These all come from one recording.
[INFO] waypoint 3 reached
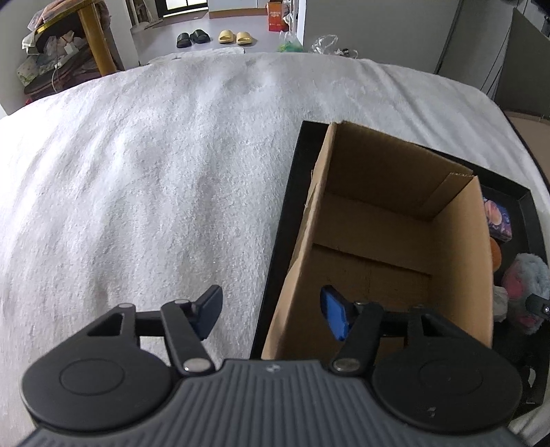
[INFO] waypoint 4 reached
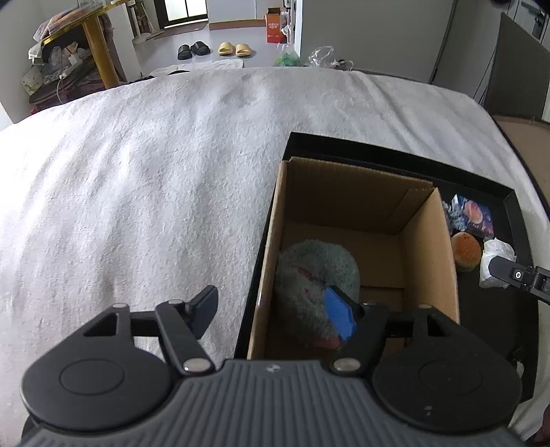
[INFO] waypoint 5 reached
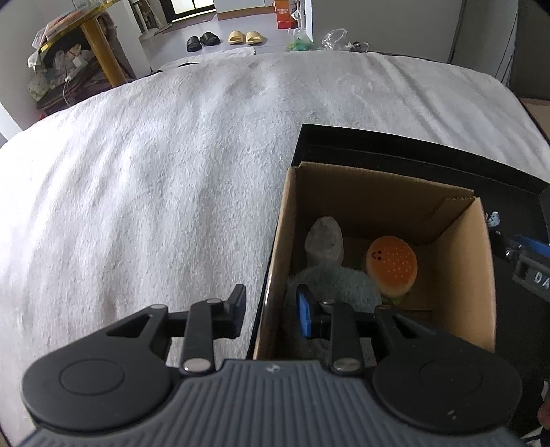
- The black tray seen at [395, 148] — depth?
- 26.0 cm
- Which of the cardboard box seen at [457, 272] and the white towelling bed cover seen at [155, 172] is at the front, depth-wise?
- The cardboard box
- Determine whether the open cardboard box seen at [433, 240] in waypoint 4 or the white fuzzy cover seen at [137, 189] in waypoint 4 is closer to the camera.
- The open cardboard box
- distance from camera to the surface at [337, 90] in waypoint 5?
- 35.9 cm
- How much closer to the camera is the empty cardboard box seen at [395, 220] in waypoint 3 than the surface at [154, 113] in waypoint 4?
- 18.2 cm
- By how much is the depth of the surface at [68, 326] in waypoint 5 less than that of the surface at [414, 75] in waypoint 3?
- 20.6 cm
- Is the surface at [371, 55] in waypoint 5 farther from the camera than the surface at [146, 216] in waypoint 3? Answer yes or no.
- Yes
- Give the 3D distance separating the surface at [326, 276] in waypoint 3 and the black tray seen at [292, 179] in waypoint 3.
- 10.3 cm
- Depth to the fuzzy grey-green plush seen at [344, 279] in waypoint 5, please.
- 15.4 cm
